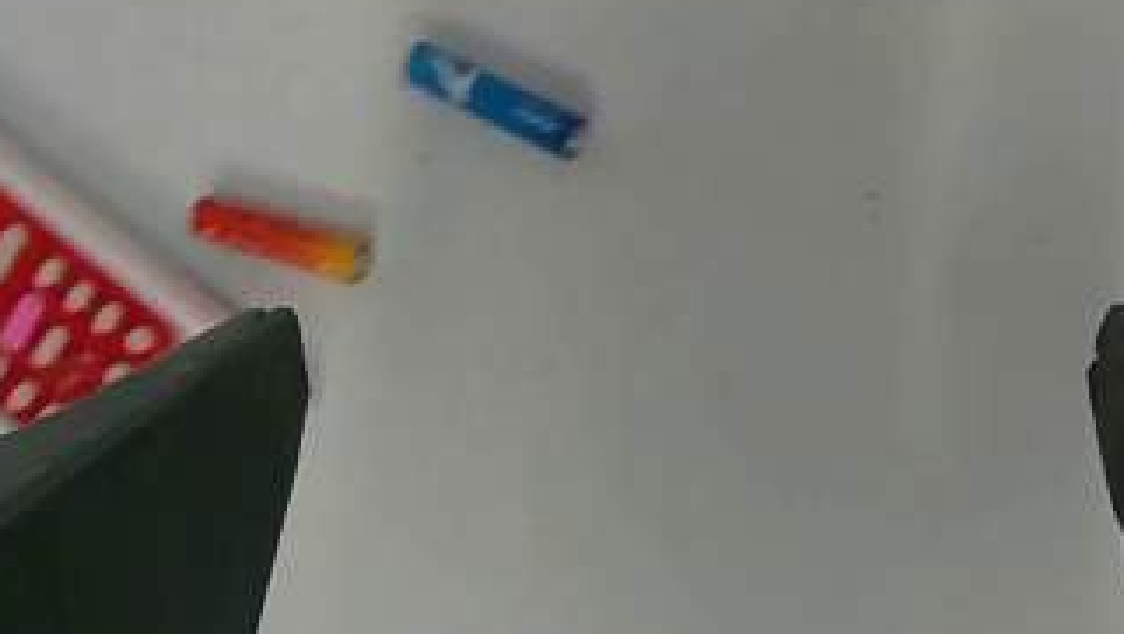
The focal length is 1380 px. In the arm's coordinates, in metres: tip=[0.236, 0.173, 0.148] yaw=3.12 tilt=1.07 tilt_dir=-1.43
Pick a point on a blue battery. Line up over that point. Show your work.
Blue battery: at (435, 71)
Where the gripper would land: (898, 362)
Offset right in the image ~ -0.096 m
Offset up in the image ~ 0.064 m
Image right, in the arm's axes = (cos(yaw), sin(yaw)) = (cos(3.12), sin(3.12)) = (-1.000, 0.022)
Image up, in the arm's axes = (-sin(yaw), cos(yaw)) = (-0.022, -1.000)
Move = offset right * image right + offset up * image up = -0.096 * (-1.000, 0.022) + 0.064 * (-0.022, -1.000) = (0.095, -0.066) m
Goal = tip + move = (0.236, 0.173) + (0.095, -0.066) = (0.331, 0.107) m
Distance to move = sqrt(0.095**2 + (-0.066)**2) = 0.116 m
Lined up to begin with (within 0.02 m)? 0.116 >= 0.02, so no
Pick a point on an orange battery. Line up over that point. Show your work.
Orange battery: at (334, 253)
Where the gripper would land: (898, 362)
Offset right in the image ~ -0.122 m
Offset up in the image ~ 0.025 m
Image right, in the arm's axes = (cos(yaw), sin(yaw)) = (cos(3.12), sin(3.12)) = (-1.000, 0.022)
Image up, in the arm's axes = (-sin(yaw), cos(yaw)) = (-0.022, -1.000)
Move = offset right * image right + offset up * image up = -0.122 * (-1.000, 0.022) + 0.025 * (-0.022, -1.000) = (0.121, -0.028) m
Goal = tip + move = (0.236, 0.173) + (0.121, -0.028) = (0.357, 0.145) m
Distance to move = sqrt(0.121**2 + (-0.028)**2) = 0.124 m
Lined up to begin with (within 0.02 m)? 0.124 >= 0.02, so no
